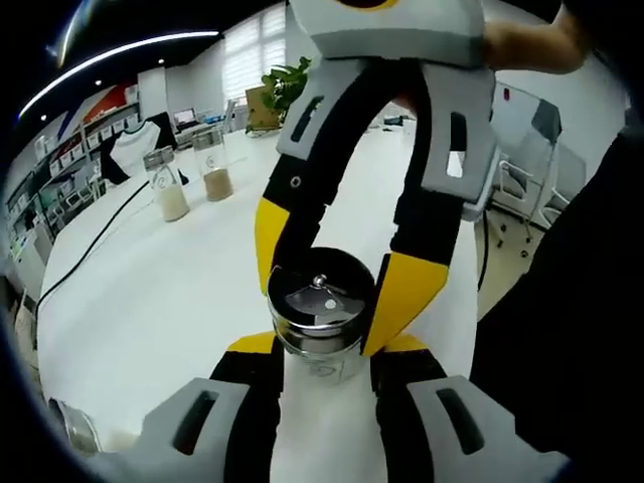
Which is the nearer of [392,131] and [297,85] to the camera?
[297,85]

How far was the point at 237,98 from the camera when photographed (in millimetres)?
2888

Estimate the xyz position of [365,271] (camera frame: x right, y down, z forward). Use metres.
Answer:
(0.016, 0.013, 0.091)

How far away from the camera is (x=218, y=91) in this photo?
2953mm

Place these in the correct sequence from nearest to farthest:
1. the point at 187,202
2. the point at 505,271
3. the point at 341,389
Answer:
the point at 341,389 < the point at 187,202 < the point at 505,271

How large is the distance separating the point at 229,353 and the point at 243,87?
4.03 meters

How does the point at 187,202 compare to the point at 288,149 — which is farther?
the point at 187,202

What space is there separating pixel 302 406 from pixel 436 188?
0.476 feet

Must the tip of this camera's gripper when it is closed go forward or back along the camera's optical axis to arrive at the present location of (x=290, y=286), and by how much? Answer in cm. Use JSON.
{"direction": "back", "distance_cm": 3.7}

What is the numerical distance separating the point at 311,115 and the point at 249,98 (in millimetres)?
1145

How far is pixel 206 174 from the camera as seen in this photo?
30.5 centimetres

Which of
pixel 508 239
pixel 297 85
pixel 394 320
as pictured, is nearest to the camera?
pixel 394 320

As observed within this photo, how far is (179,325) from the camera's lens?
149 mm

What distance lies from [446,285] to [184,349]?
0.25 meters

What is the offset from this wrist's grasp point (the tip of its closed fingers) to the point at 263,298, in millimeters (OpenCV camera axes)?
(-57, 2, 57)

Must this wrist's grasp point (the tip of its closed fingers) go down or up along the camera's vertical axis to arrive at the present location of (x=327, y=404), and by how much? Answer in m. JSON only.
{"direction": "down", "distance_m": 0.058}

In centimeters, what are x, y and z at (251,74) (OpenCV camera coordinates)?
(-127.8, -270.6, 250.9)

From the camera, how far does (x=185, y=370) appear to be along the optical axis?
116mm

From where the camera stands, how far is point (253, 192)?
356 millimetres

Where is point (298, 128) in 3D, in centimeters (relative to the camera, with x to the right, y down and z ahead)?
(-1.5, -5.4, 9.1)

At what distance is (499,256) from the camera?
4.130ft

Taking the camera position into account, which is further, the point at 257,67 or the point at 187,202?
the point at 257,67

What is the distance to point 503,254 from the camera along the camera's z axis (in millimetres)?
1269

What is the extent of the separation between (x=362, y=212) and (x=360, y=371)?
0.699 ft

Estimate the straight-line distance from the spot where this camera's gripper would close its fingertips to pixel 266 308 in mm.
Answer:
72

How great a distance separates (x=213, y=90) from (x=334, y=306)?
15.731ft

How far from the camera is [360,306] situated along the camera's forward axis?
0.259ft
